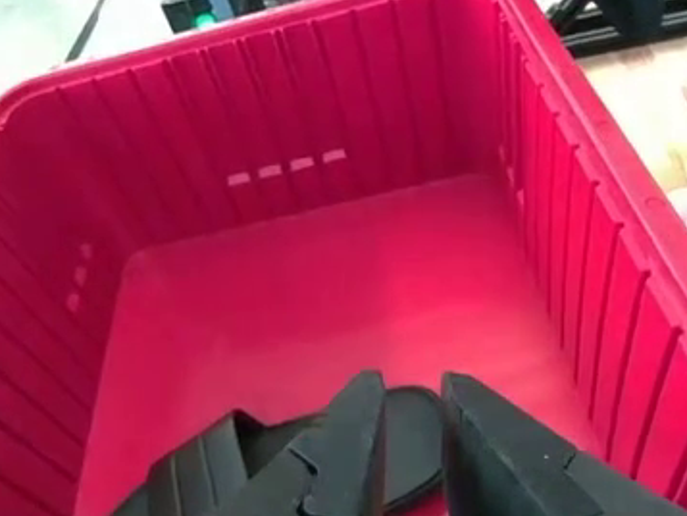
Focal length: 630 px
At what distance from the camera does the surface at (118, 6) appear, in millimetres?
about 3695 millimetres
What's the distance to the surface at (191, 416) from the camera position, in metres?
about 0.513 metres
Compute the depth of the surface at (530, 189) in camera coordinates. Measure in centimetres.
about 46.2 centimetres
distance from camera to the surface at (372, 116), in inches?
about 23.1 inches
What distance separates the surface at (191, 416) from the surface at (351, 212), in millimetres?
about 256 millimetres
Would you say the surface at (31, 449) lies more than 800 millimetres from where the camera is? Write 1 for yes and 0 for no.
0
